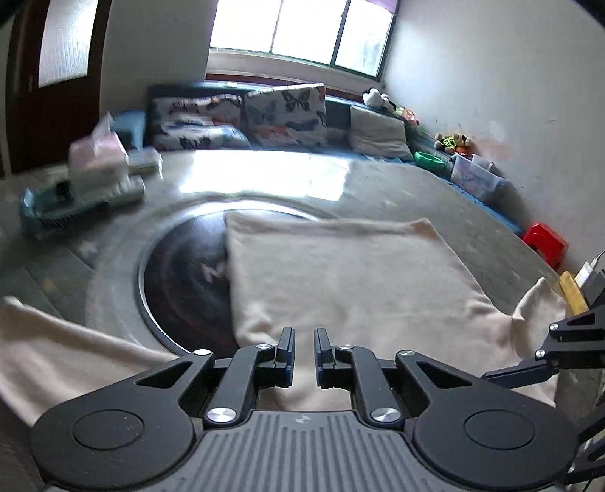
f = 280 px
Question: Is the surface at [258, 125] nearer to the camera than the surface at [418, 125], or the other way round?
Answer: The surface at [258, 125]

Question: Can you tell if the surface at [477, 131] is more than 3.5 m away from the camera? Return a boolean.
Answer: False

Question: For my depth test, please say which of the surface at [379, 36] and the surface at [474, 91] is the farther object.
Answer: The surface at [379, 36]

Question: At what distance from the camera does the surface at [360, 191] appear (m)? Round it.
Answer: Roughly 0.5 m

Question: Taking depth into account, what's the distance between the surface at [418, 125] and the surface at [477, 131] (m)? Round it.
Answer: Roughly 0.7 m

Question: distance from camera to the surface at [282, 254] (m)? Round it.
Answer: Roughly 0.3 m

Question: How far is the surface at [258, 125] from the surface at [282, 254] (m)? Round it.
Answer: Roughly 1.8 m

